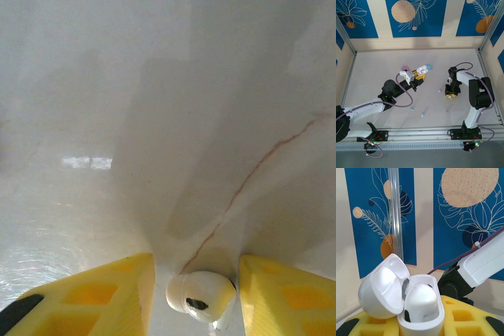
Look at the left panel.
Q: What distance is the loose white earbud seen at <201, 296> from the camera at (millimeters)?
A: 86 millimeters.
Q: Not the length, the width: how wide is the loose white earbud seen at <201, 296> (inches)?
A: 0.6 inches.
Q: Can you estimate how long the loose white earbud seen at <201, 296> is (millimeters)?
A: 23 millimeters.
